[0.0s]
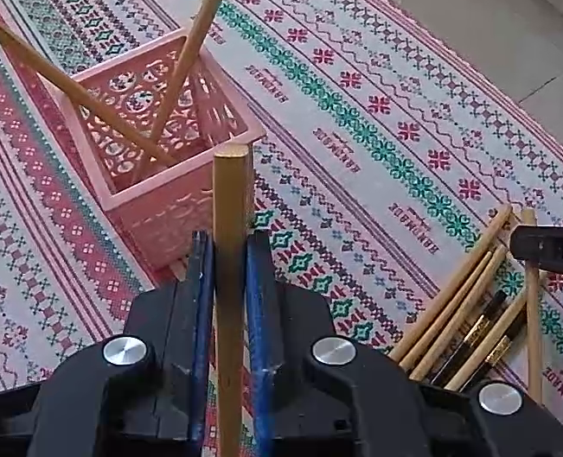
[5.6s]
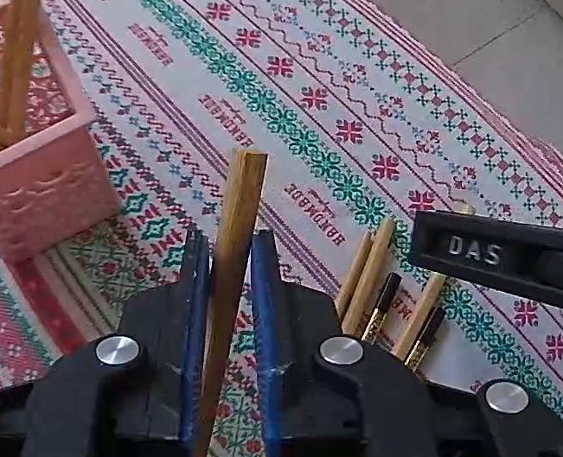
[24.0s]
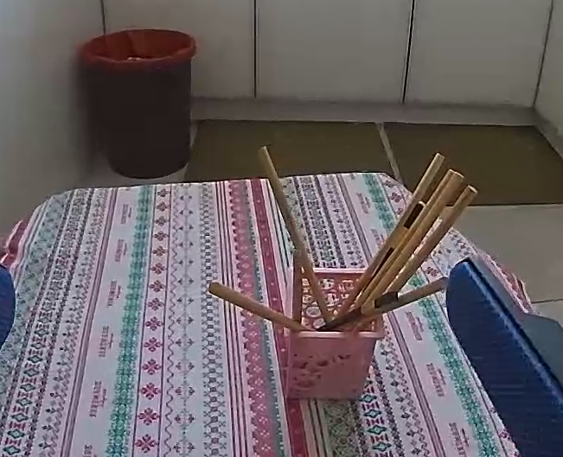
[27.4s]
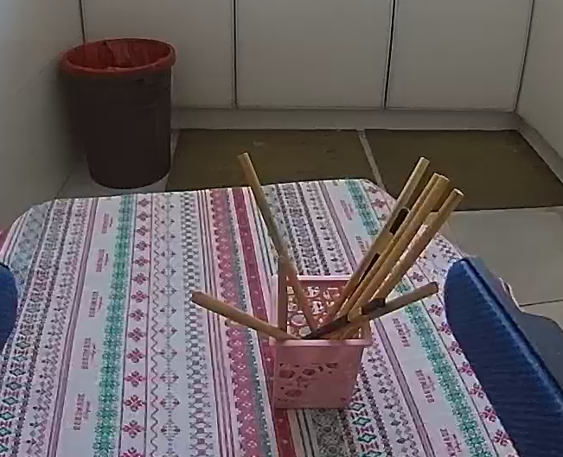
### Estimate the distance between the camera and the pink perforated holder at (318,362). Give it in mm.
418

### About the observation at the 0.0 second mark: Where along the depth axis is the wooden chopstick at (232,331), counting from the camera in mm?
125

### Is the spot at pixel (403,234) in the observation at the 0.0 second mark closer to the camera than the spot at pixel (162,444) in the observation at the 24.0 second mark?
Yes.

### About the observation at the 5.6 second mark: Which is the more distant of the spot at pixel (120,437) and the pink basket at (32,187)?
pink basket at (32,187)

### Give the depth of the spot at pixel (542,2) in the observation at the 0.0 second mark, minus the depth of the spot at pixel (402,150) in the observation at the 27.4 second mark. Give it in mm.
-595

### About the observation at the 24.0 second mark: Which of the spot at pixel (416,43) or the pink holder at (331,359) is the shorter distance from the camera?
pink holder at (331,359)

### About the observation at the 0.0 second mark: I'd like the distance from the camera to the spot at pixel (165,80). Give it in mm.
269

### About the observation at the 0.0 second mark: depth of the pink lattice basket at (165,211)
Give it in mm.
246

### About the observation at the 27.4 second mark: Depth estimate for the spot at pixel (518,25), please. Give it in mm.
1275

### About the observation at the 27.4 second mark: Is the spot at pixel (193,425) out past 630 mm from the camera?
No.

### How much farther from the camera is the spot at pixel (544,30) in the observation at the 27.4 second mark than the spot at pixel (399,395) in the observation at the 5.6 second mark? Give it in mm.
1132

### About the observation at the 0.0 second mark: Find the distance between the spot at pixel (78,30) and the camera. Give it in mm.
381

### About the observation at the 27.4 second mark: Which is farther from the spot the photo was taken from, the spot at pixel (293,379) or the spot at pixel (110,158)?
spot at pixel (110,158)

